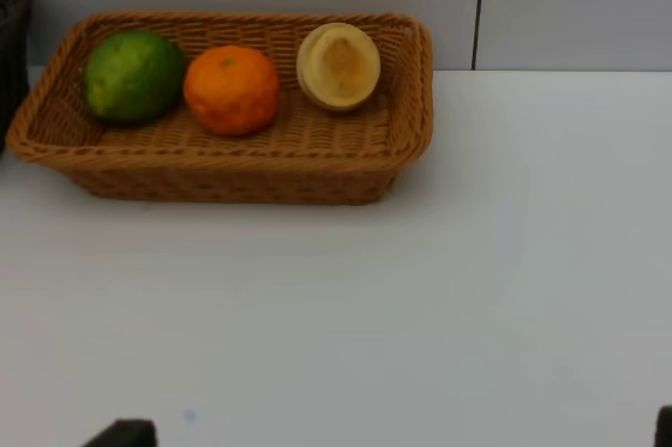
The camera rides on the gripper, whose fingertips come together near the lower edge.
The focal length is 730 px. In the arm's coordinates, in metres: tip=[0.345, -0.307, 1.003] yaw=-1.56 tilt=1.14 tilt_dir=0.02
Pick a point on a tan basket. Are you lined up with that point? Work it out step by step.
Tan basket: pixel (318, 156)
Going straight down, the gripper lands: below the picture
Gap right in the picture ≈ -0.046 m
Gap up in the picture ≈ 0.369 m
Picture right, in the arm's axes = (cos(yaw), sin(yaw)) = (cos(-1.56), sin(-1.56)) = (0.011, -1.000)
Picture up, in the arm's axes = (-sin(yaw), cos(yaw)) = (1.000, 0.011)
Move = gap right × picture right + gap up × picture up = -0.046 × (0.011, -1.000) + 0.369 × (1.000, 0.011) = (0.368, 0.050) m
Target = tip + move = (0.345, -0.307) + (0.368, 0.050) = (0.713, -0.257) m
Distance to move = √(0.368² + 0.050²) = 0.371 m
Lined up (within 0.02 m)? 0.371 ≥ 0.02, so no
